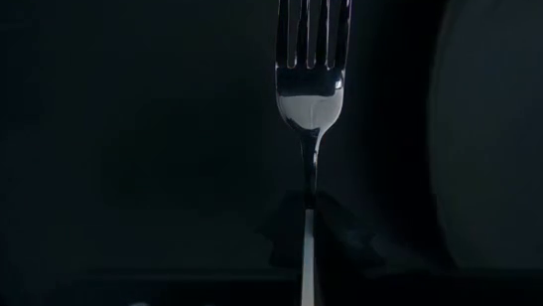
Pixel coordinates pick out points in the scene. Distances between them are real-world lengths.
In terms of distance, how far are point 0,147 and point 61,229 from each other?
38mm

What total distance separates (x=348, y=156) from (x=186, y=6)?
0.10 metres

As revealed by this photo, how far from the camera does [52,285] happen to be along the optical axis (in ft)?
0.43

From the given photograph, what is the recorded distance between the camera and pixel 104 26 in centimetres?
12.4

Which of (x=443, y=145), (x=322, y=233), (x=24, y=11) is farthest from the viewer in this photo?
(x=443, y=145)

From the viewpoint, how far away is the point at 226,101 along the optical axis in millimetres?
139

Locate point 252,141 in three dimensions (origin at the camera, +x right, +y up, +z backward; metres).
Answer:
(-0.008, 0.005, -0.144)

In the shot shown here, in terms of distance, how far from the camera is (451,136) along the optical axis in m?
0.17

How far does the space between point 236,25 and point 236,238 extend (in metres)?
0.09

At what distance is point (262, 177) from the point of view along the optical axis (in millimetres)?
148

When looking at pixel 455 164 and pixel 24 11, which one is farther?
pixel 455 164

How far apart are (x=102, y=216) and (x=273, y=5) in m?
0.11

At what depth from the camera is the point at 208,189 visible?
14.3cm

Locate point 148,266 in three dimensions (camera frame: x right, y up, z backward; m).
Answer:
(-0.054, -0.050, -0.141)

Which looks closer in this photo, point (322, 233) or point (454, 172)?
point (322, 233)

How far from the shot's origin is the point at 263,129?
0.14 meters

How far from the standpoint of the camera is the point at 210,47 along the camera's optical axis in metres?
0.13

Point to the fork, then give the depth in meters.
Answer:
[312, 89], 0.104 meters
